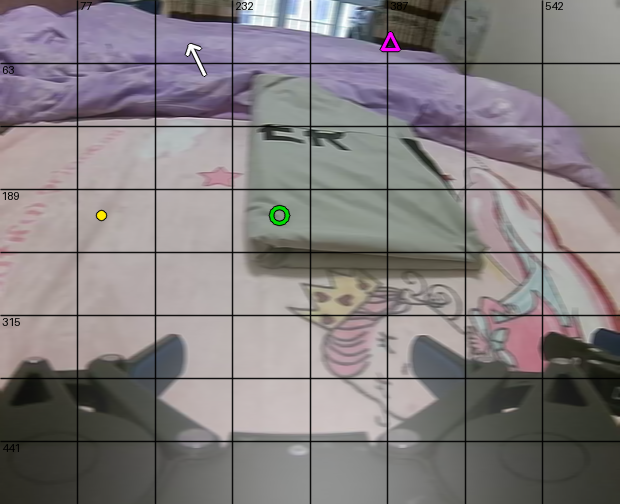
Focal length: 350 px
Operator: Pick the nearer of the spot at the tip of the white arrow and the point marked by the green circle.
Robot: the point marked by the green circle
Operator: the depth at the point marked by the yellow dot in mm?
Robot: about 345 mm
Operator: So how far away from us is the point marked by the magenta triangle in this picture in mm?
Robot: about 2268 mm
